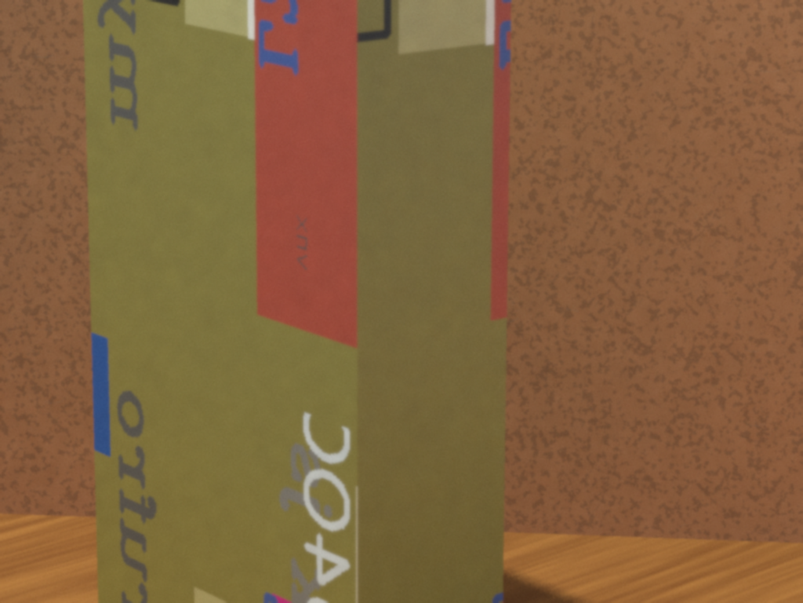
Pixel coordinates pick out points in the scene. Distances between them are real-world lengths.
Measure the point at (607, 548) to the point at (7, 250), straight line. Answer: roughly 0.15 m
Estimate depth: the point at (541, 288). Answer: roughly 0.61 m
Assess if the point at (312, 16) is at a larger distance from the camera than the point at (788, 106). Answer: no
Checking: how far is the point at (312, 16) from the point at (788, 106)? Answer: roughly 0.15 m
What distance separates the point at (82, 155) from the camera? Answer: roughly 0.62 m
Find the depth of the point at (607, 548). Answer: roughly 0.62 m
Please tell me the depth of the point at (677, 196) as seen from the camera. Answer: roughly 0.60 m
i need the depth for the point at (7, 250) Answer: roughly 0.62 m
